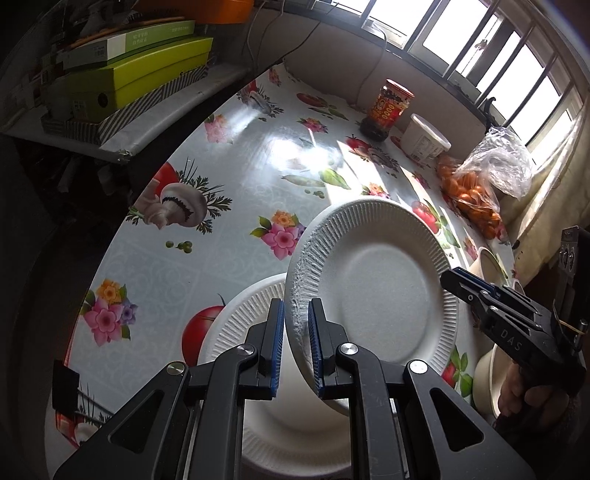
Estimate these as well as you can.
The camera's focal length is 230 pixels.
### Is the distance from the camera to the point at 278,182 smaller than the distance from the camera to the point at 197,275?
no

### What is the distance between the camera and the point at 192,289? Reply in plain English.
Roughly 170 millimetres.

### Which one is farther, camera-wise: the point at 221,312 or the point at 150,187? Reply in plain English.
The point at 150,187 is further away.

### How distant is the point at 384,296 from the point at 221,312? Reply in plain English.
They're about 123 millimetres apart.

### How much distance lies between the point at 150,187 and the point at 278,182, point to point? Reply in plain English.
Close to 145 millimetres.

